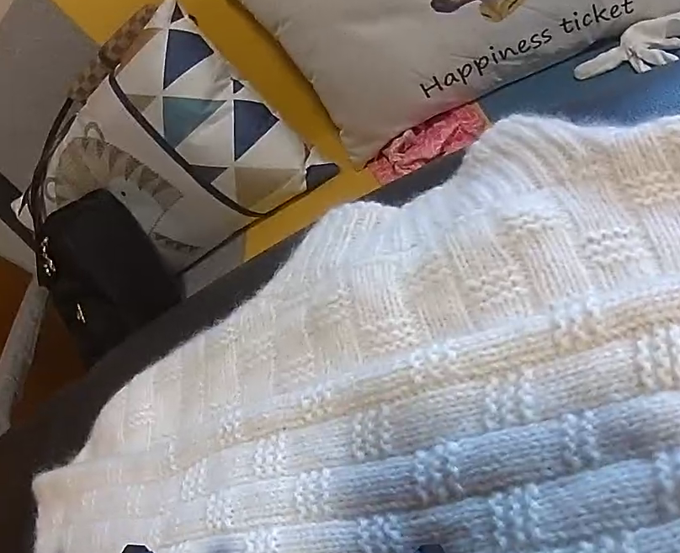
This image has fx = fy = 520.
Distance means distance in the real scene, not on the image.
Operator: Based on this photo, what's the distance between pixel (470, 295) and pixel (328, 14)? Tell me briefly.
Robot: The Euclidean distance from pixel (470, 295) to pixel (328, 14) measures 492 millimetres.
Operator: In this picture, how far from the camera is pixel (328, 14)? Tell me briefly.
Robot: The range from the camera to pixel (328, 14) is 538 millimetres.
Operator: By what amount is pixel (466, 3) deeper than pixel (470, 295)? Tell me briefly.
Robot: Relative to pixel (470, 295), pixel (466, 3) is further back by 332 millimetres.
Operator: I'm trying to figure out if pixel (188, 343) or pixel (29, 140) is closer to the camera. Which? Use a full sentence.
Robot: In the depth comparison of pixel (188, 343) and pixel (29, 140), the closer one is pixel (188, 343).
Operator: Pixel (55, 418) and pixel (368, 50): which one is nearer to the camera? Use a full sentence.
Robot: Between pixel (55, 418) and pixel (368, 50), the one more in the foreground is pixel (55, 418).
